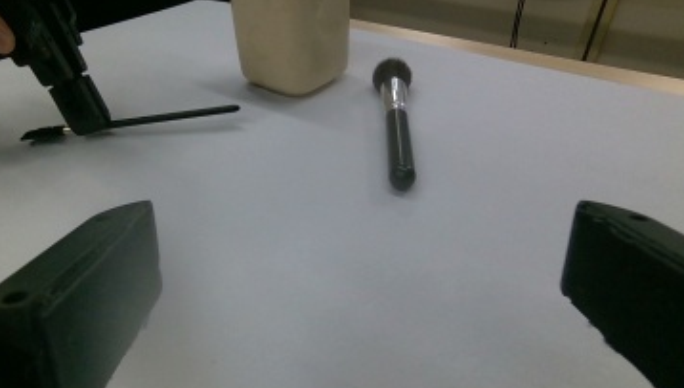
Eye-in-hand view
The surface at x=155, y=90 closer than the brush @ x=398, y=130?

No

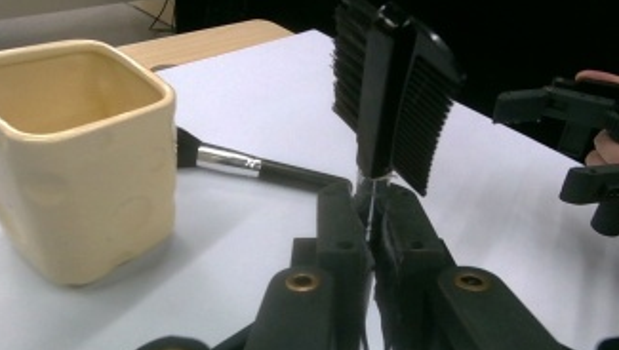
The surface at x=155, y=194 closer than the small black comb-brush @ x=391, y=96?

No

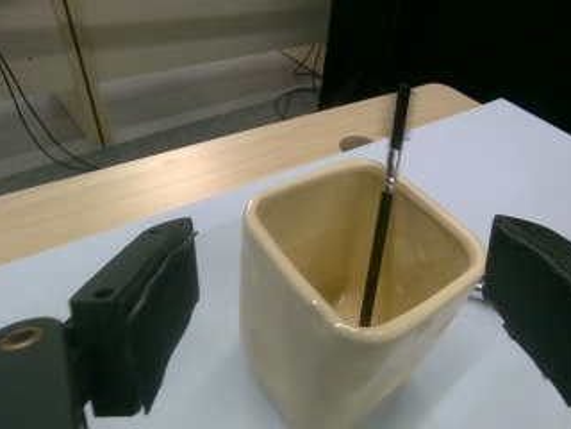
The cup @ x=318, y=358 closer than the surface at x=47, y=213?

Yes

